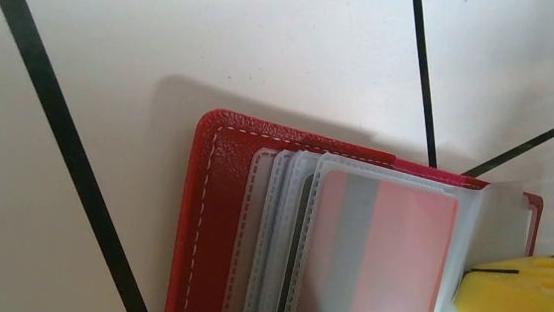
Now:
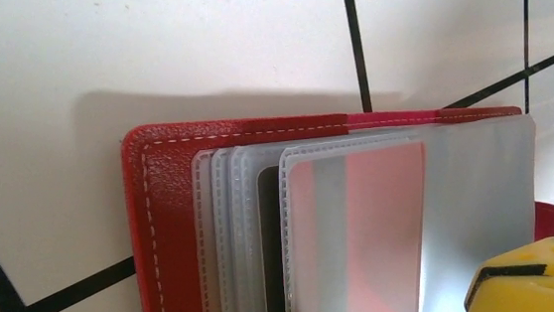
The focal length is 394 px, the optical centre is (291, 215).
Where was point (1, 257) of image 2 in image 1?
[140, 284]
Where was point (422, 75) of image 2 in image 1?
[480, 127]
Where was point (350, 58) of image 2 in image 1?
[421, 114]
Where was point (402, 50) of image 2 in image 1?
[465, 105]
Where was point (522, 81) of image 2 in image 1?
out of view
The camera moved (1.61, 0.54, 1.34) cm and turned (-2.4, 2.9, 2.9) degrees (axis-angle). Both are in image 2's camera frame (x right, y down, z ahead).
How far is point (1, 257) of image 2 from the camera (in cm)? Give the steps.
In image 1: (140, 284)
Lens distortion: small
Without the rotation = (140, 284) rotated by (2.4, -2.9, -2.9) degrees = (121, 276)
Parallax in x = 121 - 1 = 120 px
Pixels from centre = 121 - 291 = -170 px
Depth = (focal length * move right - pixels from centre * move ahead) / parallax = (394 * 1.61 - (-170) * 1.34) / 120 = (634.34 - (-227.8)) / 120 = 862.14 / 120 = 7.2 cm
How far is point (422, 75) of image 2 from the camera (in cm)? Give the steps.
In image 1: (480, 127)
Lens distortion: small
Without the rotation = (480, 127) rotated by (2.4, -2.9, -2.9) degrees = (453, 103)
Parallax in x = 453 - 422 = 31 px
Pixels from centre = 453 - 291 = 162 px
Depth = (focal length * move right - pixels from centre * move ahead) / parallax = (394 * 1.61 - 162 * 1.34) / 31 = (634.34 - 217.08) / 31 = 417.26 / 31 = 13.5 cm
